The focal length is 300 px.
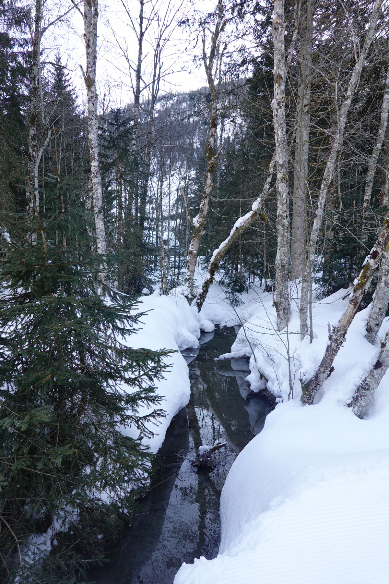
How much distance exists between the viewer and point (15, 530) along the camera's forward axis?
270 cm

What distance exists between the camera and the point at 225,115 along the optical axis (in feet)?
36.3

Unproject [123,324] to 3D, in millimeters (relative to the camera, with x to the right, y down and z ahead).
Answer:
(-847, 389, 3623)

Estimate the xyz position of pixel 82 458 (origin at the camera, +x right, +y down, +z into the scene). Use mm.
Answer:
(-1177, 1749, 3186)

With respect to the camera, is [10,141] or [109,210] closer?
[10,141]

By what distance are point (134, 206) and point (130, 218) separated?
169cm

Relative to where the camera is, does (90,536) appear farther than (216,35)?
No

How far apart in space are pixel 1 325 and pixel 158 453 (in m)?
3.64

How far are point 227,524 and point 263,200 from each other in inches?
328

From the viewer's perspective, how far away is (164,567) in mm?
3445

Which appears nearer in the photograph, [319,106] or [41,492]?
[41,492]

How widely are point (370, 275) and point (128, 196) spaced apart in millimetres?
9492

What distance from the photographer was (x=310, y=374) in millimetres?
5281

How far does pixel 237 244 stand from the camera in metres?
14.7

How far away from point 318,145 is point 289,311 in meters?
7.55

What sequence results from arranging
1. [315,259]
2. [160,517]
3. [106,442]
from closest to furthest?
[106,442] → [160,517] → [315,259]

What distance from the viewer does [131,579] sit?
3297 mm

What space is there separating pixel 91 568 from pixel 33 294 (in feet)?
10.1

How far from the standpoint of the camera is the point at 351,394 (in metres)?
4.44

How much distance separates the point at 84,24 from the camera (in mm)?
6457

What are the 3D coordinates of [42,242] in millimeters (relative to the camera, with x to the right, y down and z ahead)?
(-1504, -492, 2996)

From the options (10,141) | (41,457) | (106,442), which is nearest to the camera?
(41,457)

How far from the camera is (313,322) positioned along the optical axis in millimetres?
7512
